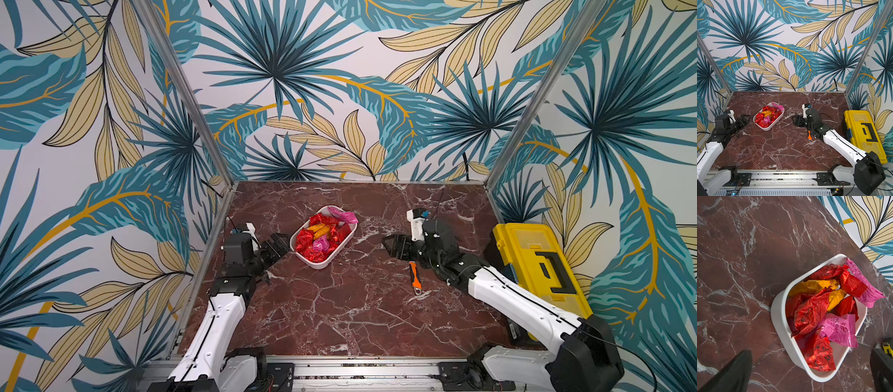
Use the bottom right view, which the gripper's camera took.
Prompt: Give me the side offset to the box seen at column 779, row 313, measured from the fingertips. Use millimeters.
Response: left 45 millimeters

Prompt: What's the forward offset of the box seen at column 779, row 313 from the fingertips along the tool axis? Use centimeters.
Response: about 9 centimeters

